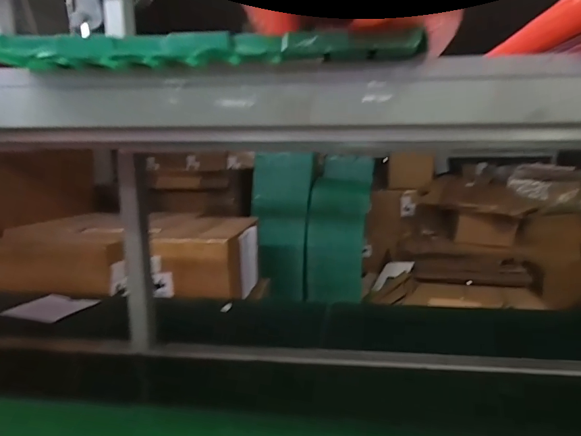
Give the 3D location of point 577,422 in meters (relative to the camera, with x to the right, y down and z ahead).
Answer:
(0.572, 0.409, 0.712)

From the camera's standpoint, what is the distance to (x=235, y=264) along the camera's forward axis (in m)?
1.613

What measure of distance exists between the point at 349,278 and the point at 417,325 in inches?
43.16

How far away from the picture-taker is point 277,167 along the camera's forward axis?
8.439 ft

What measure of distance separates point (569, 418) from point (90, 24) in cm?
111.7

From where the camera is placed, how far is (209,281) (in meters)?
1.544

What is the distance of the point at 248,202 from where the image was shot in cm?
283.0

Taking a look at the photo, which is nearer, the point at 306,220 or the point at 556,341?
the point at 556,341

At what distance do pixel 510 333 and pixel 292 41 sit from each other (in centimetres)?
168.5

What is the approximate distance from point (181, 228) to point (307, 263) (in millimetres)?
1095

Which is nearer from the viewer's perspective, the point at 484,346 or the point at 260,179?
the point at 484,346

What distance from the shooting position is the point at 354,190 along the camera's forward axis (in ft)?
8.542

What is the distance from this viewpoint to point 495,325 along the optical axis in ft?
5.195

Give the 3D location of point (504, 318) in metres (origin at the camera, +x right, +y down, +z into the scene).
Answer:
(0.926, 0.434, 1.573)

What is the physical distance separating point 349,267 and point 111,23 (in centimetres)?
216.5

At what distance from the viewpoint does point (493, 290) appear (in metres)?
2.477

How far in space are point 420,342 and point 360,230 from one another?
1.171 meters

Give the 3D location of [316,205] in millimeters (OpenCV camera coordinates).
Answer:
(186, -85, 2613)

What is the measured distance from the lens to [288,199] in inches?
102.24

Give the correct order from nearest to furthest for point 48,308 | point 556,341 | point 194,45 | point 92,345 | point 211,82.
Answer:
point 194,45, point 211,82, point 92,345, point 48,308, point 556,341

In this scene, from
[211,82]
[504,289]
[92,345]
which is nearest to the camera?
[211,82]

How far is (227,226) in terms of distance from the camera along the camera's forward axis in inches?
76.87

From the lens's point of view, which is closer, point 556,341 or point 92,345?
point 92,345
